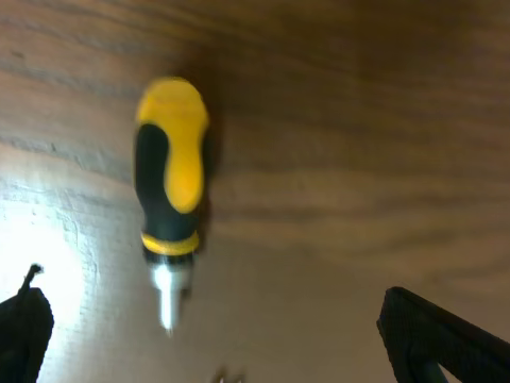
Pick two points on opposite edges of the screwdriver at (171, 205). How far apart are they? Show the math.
Actual size ~ 2.3 cm
Edge pixels: (141, 204), (198, 207)
Size in pixels = sqrt((198 - 141)**2 + (207 - 204)**2) = 57 px
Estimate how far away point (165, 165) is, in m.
0.126
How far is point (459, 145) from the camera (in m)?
0.169
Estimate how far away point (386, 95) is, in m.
0.158
